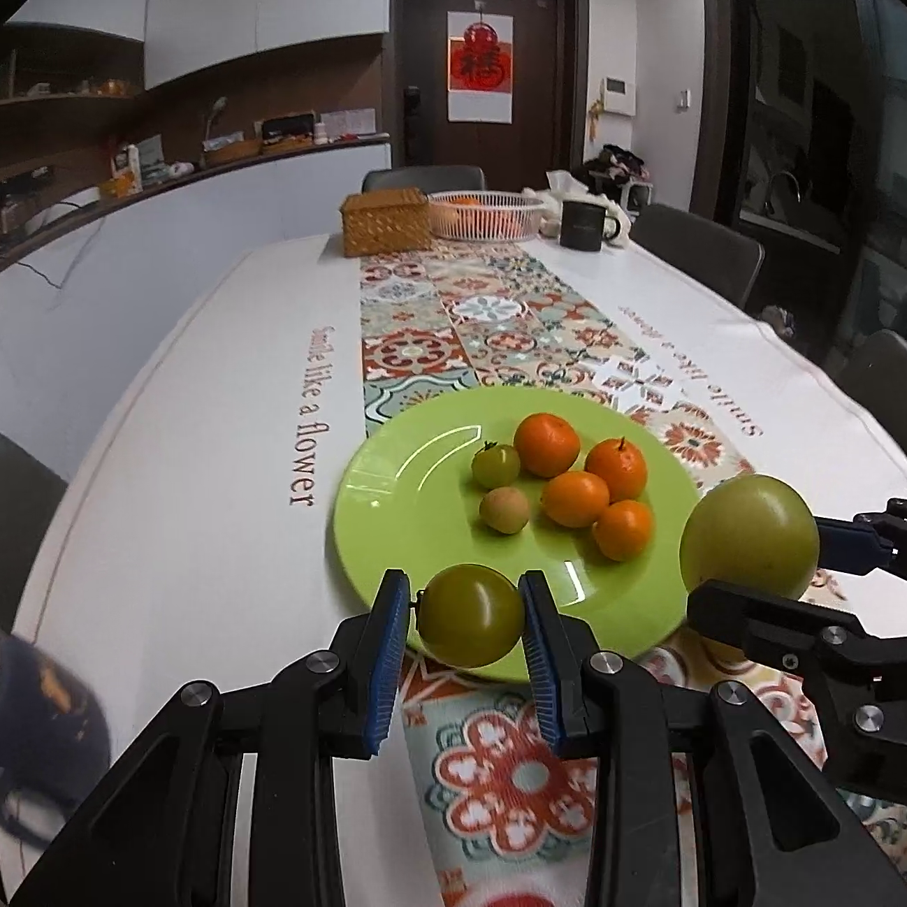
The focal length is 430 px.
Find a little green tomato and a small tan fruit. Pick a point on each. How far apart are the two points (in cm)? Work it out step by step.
Little green tomato: pixel (497, 466), depth ≈ 25.0 cm
Small tan fruit: pixel (505, 509), depth ≈ 23.1 cm
Gap in the image plane ≈ 2.4 cm
Depth gap = 25.0 - 23.1 = 1.9 cm
Total distance = sqrt(gap in the image plane^2 + depth gap^2) = sqrt(2.4^2 + 1.9^2) = 3.1 cm
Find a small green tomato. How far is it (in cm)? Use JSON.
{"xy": [472, 614], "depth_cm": 10.2}
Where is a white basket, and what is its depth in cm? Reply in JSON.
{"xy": [486, 214], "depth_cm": 69.0}
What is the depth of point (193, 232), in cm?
131.6
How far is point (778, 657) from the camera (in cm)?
7.9
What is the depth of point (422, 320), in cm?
46.3
